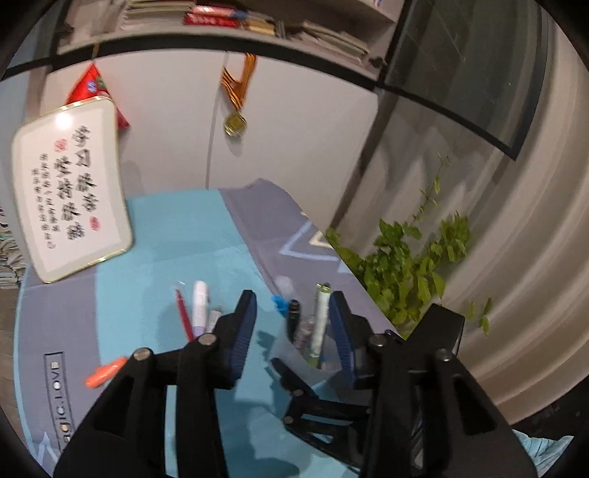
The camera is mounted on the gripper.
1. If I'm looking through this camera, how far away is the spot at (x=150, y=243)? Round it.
Close to 31 cm.
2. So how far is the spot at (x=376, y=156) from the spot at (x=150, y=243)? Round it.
Looks like 83 cm.
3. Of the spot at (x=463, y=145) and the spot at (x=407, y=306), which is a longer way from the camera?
The spot at (x=407, y=306) is deeper.
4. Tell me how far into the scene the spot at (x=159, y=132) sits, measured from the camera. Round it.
It's 46 cm away.
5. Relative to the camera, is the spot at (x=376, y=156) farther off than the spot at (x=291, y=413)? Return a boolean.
true
